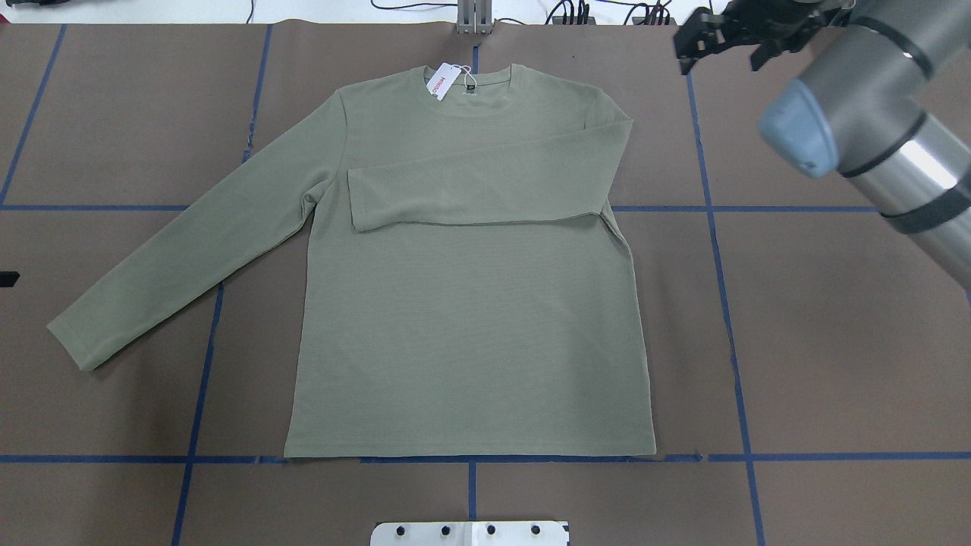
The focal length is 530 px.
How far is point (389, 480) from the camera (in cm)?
74.4
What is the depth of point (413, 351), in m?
0.81
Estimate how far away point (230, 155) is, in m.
0.93
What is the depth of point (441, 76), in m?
0.99
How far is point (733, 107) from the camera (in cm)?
97.9
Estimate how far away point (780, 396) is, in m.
0.79
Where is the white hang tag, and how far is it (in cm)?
(444, 77), 98.4 cm
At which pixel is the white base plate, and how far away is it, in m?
(425, 533), 0.709 m
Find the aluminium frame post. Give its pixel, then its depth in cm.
(475, 17), 99.0 cm
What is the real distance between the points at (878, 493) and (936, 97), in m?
0.74
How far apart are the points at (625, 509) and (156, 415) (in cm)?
68.3
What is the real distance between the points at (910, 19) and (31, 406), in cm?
111.0
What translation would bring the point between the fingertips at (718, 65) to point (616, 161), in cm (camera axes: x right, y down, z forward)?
-6.8, 7.0, 24.8
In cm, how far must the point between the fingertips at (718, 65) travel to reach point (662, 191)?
27.2
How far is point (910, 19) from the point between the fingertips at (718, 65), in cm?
28.6
